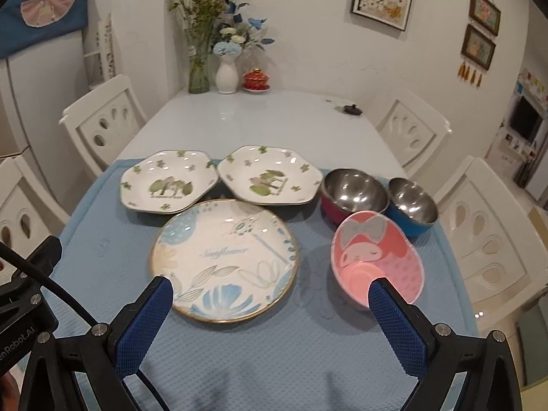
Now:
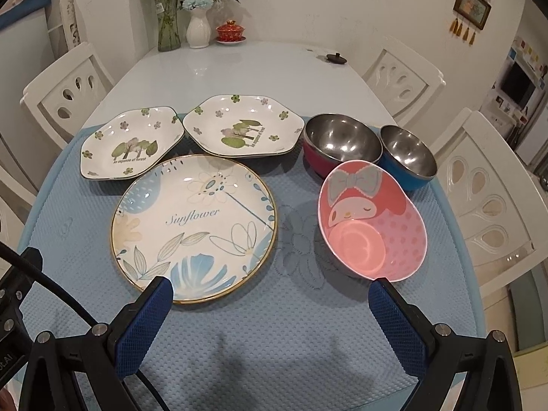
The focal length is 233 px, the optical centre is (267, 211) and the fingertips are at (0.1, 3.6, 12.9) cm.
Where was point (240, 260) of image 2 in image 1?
[264, 291]
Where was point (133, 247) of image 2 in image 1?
[170, 273]
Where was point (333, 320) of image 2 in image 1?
[341, 345]
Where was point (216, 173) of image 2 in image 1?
[246, 217]
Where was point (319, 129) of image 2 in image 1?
[335, 182]
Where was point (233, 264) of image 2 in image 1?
[258, 294]
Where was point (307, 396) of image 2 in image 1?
[315, 409]
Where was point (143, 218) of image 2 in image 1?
[179, 249]
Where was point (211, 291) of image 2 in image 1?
[238, 314]
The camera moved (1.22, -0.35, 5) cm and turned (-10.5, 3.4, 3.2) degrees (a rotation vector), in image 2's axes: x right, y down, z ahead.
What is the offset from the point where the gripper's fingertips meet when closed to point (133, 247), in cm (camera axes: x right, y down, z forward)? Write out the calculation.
In image 1: (170, 273)
Lens distortion: too large to triangulate
Depth by eye ≈ 23.2 cm
Right of the camera ≈ -15.4 cm
Down from the camera ≈ 4.1 cm
Offset = (right, down, depth) - fingertips = (-15.4, 4.1, 23.2) - (0.1, 3.6, 12.9) = (-15.5, 0.5, 10.3) cm
Between the fingers? no
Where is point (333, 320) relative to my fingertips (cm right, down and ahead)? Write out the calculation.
In image 1: (341, 345)
Lens distortion: too large to triangulate
Depth by eye ≈ 21.9 cm
Right of the camera ≈ 6.9 cm
Down from the camera ≈ 11.5 cm
Offset = (right, down, depth) - fingertips = (6.9, 11.5, 21.9) - (0.1, 3.6, 12.9) = (6.8, 7.9, 9.0) cm
Between the fingers? no
